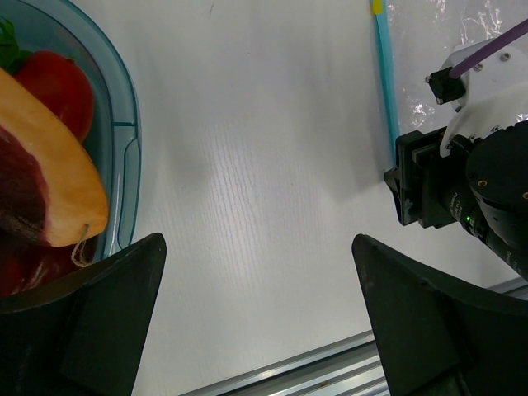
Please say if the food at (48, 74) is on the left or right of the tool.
That's left.
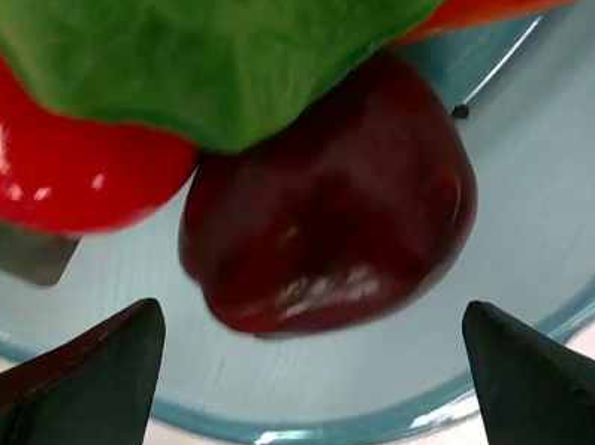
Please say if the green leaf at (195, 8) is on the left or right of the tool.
That's left.
